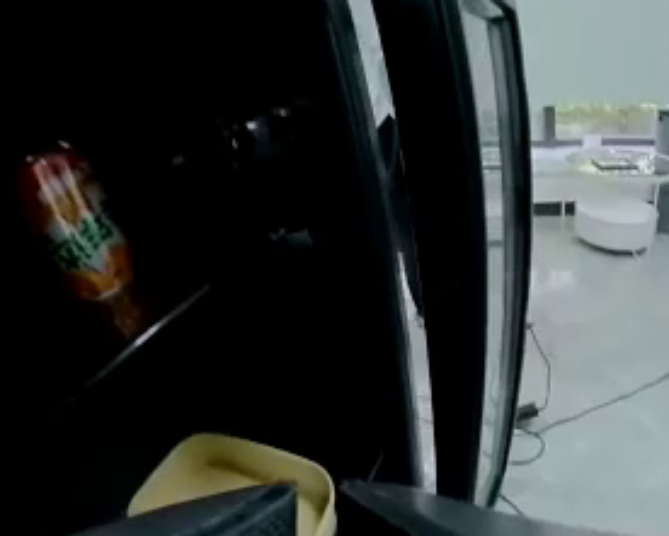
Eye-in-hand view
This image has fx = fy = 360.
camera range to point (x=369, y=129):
21.9 centimetres
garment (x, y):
Not in frame
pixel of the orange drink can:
(x=83, y=229)
